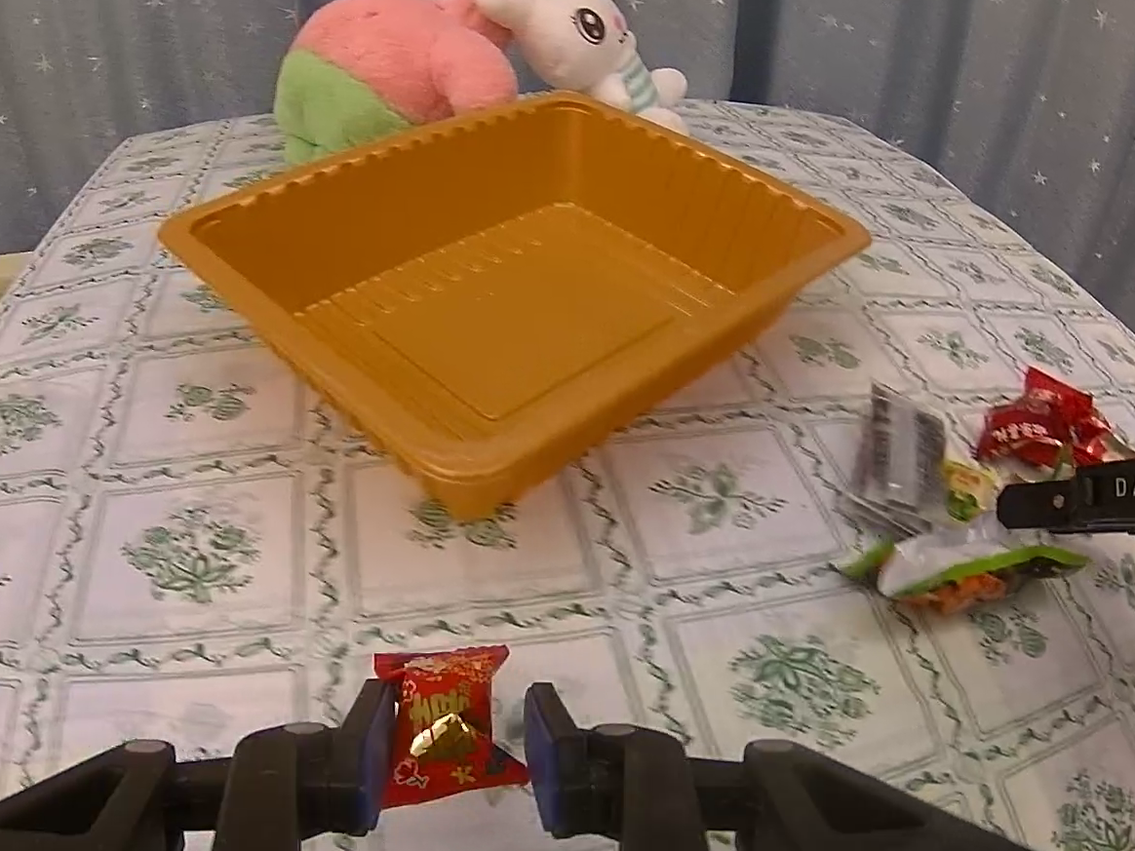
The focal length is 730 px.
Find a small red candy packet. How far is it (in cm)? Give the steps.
Position in the image: (445, 750)
Endpoints: (444, 652), (455, 793)
Size in the image = √((455 - 444)² + (793 - 652)²) = 141 px
True size ≈ 3.0 cm
Distance from the camera = focal length × true size / size in the image = 730 × 3.0 / 141 = 15.5 cm
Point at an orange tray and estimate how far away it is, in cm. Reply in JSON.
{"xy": [499, 284], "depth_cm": 36.1}
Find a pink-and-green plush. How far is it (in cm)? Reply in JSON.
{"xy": [385, 59], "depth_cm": 38.5}
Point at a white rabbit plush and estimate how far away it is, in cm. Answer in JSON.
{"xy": [569, 28], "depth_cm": 41.2}
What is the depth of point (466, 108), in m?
0.381
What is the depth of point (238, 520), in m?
0.262
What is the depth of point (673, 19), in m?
0.597
